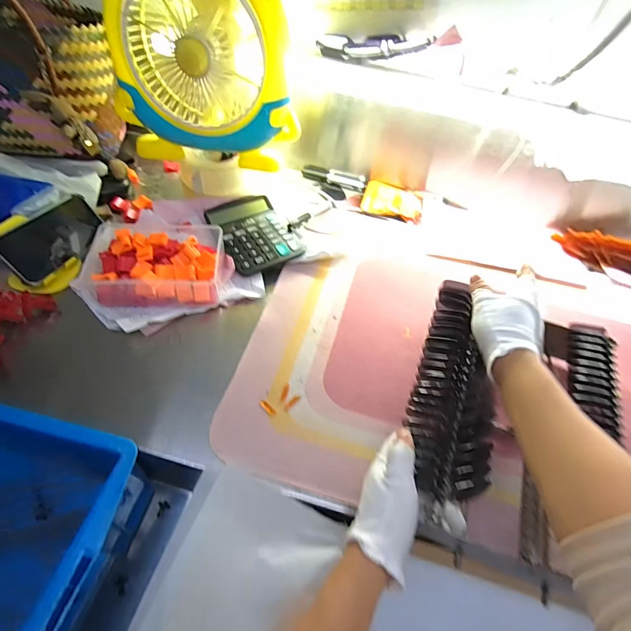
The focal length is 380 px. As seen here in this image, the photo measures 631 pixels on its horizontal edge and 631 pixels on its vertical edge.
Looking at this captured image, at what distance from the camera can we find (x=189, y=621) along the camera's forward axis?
33.7cm

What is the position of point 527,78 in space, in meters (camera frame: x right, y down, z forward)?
(0.324, -0.362, 0.585)

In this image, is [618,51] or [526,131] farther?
[526,131]

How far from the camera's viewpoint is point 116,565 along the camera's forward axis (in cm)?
48.5

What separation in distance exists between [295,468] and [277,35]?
54.2 centimetres

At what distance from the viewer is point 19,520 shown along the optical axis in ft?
1.664

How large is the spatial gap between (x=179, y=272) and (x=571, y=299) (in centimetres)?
63.8

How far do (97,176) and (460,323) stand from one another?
2.070 feet

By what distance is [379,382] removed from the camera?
19.75 inches

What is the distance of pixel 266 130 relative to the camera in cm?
57.5

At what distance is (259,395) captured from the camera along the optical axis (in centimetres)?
47.7

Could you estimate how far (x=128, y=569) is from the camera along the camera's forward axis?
495mm

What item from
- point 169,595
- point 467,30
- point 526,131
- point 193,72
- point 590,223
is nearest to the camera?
point 169,595

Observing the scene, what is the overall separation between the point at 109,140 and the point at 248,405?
1.933 feet

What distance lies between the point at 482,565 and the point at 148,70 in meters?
0.775

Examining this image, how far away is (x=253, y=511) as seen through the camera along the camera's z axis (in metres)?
0.398

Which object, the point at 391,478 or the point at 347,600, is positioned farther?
the point at 391,478

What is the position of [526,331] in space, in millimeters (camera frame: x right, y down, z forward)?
(222, 17, 403)

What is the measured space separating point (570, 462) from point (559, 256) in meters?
0.530

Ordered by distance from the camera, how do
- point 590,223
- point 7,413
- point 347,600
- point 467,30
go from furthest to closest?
point 590,223 → point 467,30 → point 7,413 → point 347,600

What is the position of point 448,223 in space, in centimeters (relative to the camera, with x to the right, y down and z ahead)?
(25.6, -17.7, 73.8)

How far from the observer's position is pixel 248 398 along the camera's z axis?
474 mm
